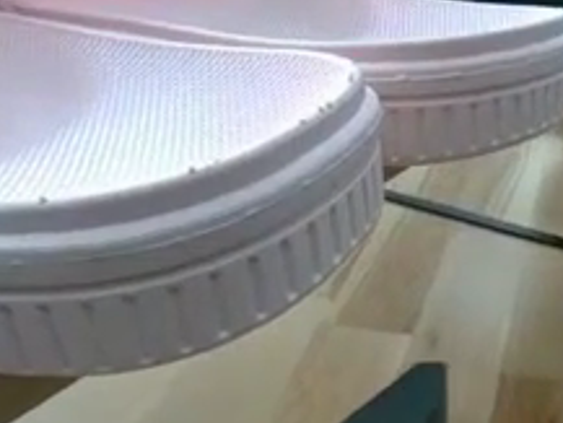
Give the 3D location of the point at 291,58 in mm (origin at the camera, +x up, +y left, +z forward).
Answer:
(27, -3, 154)

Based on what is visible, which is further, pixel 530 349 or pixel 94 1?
pixel 530 349

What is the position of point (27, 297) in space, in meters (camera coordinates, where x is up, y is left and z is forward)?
(-0.011, 0.029, 0.112)

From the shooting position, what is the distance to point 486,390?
34.9 cm

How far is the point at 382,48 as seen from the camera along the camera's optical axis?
0.538 feet

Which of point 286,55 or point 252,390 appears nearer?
point 286,55

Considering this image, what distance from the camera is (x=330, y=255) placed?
0.407ft

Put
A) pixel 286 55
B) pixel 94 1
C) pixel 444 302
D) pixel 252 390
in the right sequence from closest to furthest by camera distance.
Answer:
pixel 286 55, pixel 94 1, pixel 252 390, pixel 444 302

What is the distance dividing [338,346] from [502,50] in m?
0.240

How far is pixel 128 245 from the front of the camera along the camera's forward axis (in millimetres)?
107

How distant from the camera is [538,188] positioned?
536 mm

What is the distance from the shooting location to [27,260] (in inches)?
4.30

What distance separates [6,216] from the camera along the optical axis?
0.361 feet

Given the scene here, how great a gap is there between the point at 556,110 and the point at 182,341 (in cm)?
10.1

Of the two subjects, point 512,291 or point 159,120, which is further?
point 512,291

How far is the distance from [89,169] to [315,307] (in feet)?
0.996

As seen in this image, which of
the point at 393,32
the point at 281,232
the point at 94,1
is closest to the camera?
the point at 281,232

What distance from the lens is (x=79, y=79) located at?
6.39 inches

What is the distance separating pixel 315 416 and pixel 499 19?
206mm

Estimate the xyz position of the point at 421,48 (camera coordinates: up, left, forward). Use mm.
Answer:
(31, -27, 162)

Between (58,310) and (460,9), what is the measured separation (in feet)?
0.422

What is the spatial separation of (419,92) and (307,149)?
0.048 meters

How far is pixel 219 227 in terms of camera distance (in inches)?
4.32
